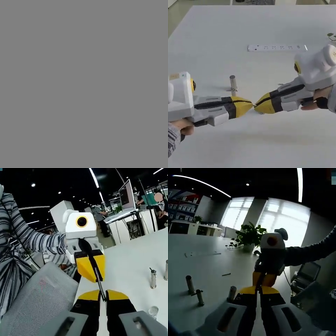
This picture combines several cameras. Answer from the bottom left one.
What's the z-distance of point (123, 228) from the camera in meters? -> 1.812
How much distance separates the camera from point (97, 246) in meters? -> 0.187
From where this photo was taken, how far away is point (116, 271) in meters? -> 0.334
